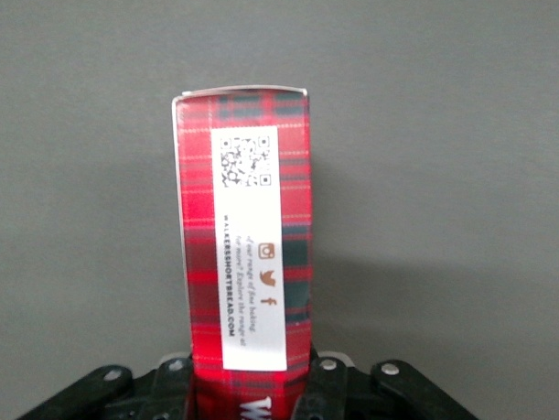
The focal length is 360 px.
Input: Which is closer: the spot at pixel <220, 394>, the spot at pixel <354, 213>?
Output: spot at pixel <220, 394>
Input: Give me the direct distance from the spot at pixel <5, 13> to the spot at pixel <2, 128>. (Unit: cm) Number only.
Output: 6.5
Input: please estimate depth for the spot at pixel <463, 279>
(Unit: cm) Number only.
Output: 21.5
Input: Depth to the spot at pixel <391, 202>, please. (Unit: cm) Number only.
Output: 21.2
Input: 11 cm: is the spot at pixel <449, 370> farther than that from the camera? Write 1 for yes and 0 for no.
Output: 1
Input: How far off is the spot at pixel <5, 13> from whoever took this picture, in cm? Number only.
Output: 20.6
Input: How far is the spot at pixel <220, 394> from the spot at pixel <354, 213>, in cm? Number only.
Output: 13.2
